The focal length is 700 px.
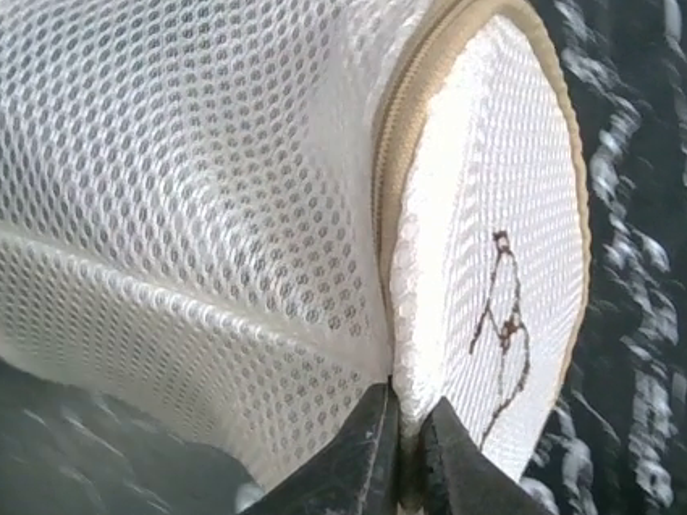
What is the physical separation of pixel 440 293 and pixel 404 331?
0.014 metres

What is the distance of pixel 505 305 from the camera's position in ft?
0.543

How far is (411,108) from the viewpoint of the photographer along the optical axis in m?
0.139

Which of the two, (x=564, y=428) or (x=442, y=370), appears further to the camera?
(x=564, y=428)

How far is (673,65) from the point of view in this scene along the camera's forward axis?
1.510ft

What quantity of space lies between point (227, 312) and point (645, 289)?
38.3 centimetres

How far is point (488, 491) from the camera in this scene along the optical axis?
3.33 inches

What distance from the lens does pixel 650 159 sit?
455 millimetres

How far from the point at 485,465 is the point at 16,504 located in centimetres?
26.1

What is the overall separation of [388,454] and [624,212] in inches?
15.19

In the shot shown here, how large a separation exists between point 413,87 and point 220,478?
247 millimetres

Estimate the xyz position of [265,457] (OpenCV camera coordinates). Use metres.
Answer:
(-0.018, 0.047, 0.162)

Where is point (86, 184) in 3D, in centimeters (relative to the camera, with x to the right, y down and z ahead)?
(-6.2, -1.7, 17.9)

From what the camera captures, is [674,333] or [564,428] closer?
[564,428]

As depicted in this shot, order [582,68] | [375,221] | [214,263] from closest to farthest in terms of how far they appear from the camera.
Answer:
1. [375,221]
2. [214,263]
3. [582,68]

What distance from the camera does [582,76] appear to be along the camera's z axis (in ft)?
1.386

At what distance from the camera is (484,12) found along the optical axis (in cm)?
16.2

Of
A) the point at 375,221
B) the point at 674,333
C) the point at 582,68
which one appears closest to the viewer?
the point at 375,221

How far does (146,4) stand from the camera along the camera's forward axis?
0.183 m

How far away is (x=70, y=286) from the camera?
18.9cm

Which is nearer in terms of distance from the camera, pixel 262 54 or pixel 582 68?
pixel 262 54

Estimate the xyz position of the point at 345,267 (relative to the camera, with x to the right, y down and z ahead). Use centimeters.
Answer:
(0.1, 0.2, 14.1)

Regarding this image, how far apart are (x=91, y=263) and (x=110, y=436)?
0.153m
